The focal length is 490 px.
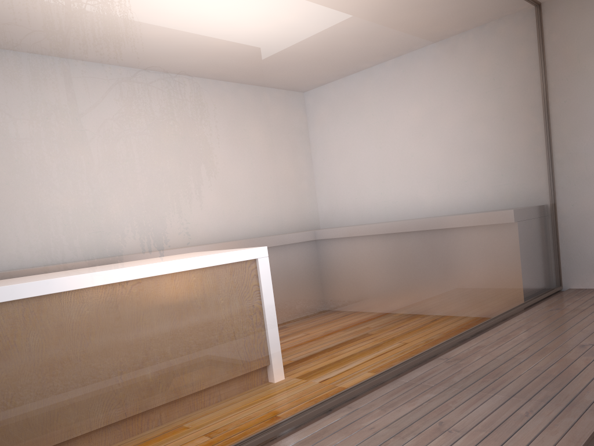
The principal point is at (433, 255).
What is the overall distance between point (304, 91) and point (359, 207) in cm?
59

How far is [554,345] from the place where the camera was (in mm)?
2738

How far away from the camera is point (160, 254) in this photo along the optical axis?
5.46 feet

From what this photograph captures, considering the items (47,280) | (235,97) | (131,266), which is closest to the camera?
(47,280)

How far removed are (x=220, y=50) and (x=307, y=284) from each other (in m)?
0.99

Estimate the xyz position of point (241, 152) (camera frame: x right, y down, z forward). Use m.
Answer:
(-0.77, -0.41, 1.91)

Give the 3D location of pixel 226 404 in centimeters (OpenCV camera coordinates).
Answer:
(-77, 56, 184)

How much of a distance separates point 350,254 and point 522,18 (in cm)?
264

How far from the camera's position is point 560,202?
427cm

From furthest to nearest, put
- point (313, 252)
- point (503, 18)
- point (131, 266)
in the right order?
point (503, 18) > point (313, 252) > point (131, 266)

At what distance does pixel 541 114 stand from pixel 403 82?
1.79 m

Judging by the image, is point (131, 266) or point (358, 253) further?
point (358, 253)

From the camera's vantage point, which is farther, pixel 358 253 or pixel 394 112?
pixel 394 112

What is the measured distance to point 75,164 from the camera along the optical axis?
1.47 meters

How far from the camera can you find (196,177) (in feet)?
5.81

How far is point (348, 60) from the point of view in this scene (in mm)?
2373

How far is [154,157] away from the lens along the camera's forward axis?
166 cm

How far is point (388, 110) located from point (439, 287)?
3.47ft

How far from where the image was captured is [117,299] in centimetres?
156

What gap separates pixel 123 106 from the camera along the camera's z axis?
1584 millimetres

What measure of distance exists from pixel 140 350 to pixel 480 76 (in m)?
2.63

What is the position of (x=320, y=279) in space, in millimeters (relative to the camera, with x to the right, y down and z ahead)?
(-513, 107, 2209)

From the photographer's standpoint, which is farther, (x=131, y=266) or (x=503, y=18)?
(x=503, y=18)
